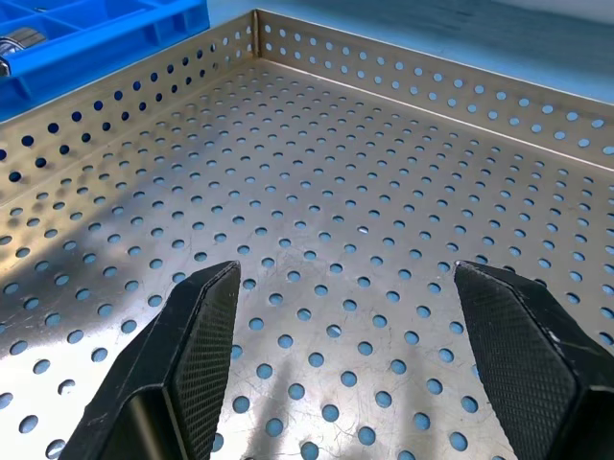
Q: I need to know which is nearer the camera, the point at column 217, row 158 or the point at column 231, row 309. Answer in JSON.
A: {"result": "point at column 231, row 309"}
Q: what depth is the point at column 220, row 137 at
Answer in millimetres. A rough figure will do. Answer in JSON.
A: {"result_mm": 259}
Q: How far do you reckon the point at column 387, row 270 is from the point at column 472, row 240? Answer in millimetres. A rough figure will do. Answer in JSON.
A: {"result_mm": 55}
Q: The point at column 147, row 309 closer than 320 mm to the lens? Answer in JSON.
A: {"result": true}
